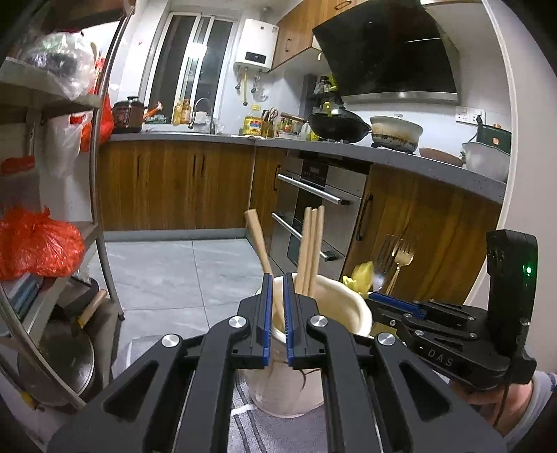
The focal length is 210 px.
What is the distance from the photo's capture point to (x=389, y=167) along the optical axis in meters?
0.53

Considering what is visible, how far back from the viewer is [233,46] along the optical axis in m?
1.57

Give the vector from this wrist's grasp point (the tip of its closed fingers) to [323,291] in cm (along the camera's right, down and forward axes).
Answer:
(4.0, 1.8, 4.1)

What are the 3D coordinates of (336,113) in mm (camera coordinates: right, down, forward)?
(310, -590, 959)

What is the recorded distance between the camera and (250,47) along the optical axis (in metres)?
1.43

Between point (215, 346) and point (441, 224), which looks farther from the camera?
point (441, 224)

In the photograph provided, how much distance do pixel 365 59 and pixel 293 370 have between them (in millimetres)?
1433

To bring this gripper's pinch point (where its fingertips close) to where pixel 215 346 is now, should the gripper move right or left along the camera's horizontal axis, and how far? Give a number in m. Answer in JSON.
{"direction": "left", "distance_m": 0.021}

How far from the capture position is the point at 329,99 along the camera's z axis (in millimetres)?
1456

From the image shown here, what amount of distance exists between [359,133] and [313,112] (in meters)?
0.86

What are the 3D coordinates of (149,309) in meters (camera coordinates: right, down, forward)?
(-0.596, 0.383, 0.834)

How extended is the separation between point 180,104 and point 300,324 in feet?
6.99

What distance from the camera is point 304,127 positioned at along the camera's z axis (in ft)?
5.47

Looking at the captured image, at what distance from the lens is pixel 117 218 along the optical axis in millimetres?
1235

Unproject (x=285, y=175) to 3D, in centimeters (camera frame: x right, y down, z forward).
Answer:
(4.9, -27.8, 108.9)

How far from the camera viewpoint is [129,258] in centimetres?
116.1

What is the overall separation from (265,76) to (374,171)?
70.42 inches

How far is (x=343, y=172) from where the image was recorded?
70.4 cm

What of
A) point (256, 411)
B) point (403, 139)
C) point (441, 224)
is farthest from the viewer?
point (403, 139)

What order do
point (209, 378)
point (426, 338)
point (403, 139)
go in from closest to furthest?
point (209, 378) < point (426, 338) < point (403, 139)

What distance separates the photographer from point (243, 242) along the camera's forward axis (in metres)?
1.67

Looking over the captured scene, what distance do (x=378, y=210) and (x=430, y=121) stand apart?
29.84 inches

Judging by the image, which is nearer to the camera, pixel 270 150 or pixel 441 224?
pixel 441 224

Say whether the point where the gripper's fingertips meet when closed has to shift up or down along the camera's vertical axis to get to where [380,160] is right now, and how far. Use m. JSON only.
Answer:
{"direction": "up", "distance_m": 0.223}

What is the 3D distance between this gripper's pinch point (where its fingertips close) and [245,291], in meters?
1.06

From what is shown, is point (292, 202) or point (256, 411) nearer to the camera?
point (256, 411)

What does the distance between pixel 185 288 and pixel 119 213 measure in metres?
0.78
